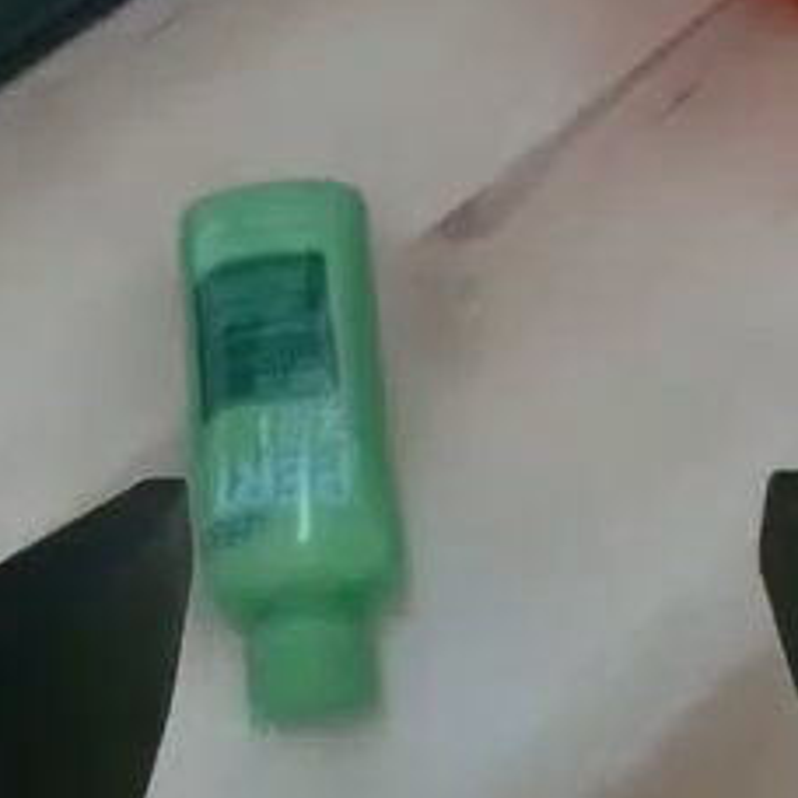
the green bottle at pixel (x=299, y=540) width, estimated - 0.035 m
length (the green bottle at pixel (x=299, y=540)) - 0.098 m
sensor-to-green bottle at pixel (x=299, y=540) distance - 0.193 m
